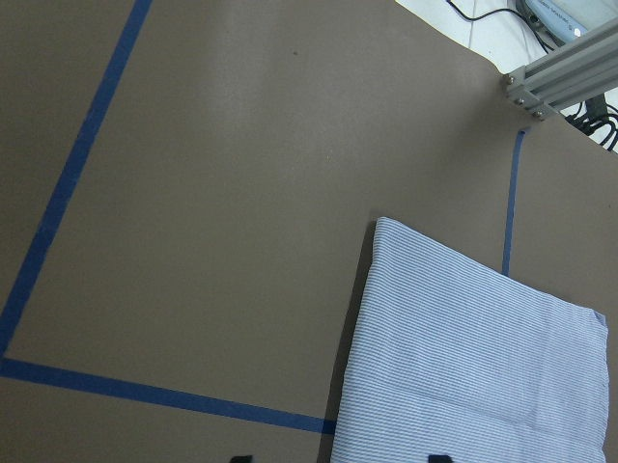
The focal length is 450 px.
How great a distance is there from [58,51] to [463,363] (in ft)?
1.308

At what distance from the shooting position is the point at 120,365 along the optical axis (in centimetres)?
27.5

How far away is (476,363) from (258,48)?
33.5cm

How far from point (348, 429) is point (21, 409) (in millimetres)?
215

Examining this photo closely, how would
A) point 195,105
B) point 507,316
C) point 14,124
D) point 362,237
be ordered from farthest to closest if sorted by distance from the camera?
point 507,316 → point 362,237 → point 195,105 → point 14,124

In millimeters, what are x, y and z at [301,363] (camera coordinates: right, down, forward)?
(-6, 96, 334)

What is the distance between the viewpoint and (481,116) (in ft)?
1.582

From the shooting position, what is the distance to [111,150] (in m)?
0.294

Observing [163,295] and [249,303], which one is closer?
[163,295]

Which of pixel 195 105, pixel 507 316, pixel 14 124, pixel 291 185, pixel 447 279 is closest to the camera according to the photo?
pixel 14 124

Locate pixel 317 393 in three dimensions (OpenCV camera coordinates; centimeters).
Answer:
(0.6, 11.9, 33.6)

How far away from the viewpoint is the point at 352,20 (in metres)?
0.417

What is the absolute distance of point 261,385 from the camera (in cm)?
31.5

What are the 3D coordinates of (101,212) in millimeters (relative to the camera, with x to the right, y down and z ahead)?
(-132, -14, 285)

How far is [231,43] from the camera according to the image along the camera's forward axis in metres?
0.351

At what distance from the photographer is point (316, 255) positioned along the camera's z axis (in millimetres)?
355

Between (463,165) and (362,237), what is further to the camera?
(463,165)

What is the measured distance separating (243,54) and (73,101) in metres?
0.133

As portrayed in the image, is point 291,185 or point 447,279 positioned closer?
point 291,185

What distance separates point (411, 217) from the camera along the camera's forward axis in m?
0.410

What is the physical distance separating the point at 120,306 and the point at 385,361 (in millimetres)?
209

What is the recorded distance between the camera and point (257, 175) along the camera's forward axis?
342mm

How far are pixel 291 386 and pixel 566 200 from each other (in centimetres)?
40.9
